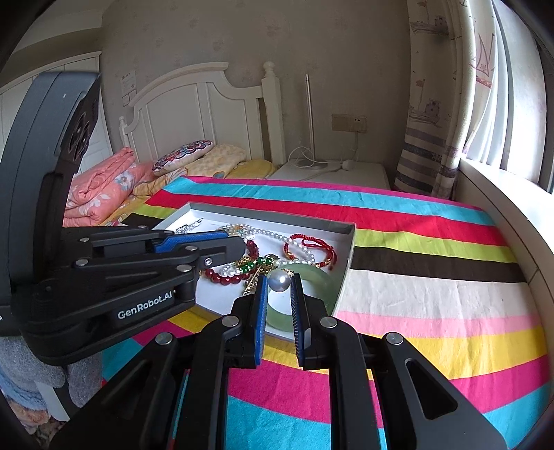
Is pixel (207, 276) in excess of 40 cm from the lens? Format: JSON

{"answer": false}

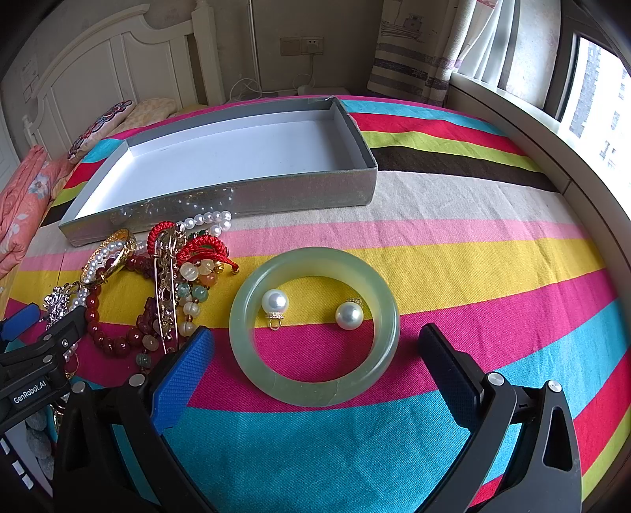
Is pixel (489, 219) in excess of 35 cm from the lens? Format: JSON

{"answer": false}

